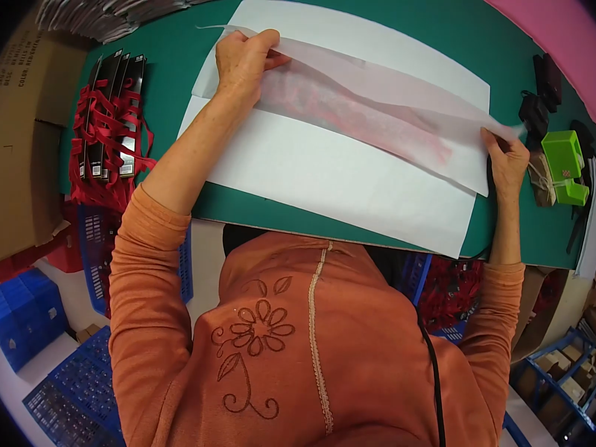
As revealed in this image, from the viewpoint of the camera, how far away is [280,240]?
0.392 meters

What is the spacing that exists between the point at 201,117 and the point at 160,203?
9.3 centimetres

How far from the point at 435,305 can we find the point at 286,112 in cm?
85.0

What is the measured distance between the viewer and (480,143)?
0.834 feet

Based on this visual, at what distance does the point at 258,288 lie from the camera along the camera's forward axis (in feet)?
0.699

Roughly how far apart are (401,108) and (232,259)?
0.359 metres

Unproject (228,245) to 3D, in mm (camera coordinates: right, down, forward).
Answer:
(-158, 50, 507)

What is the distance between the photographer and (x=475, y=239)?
0.938 feet

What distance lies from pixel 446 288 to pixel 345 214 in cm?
72.6

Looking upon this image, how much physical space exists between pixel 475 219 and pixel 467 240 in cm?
3.7

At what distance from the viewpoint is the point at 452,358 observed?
0.573 feet

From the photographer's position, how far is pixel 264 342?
0.166 metres

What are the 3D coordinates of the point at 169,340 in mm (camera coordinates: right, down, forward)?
(-110, 98, 153)

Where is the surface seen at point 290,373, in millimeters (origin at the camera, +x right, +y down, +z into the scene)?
(-7, 111, 144)

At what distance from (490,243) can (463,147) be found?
174 mm

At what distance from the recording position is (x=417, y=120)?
26.1cm

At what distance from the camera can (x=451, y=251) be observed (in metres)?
0.291

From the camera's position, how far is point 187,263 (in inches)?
43.91
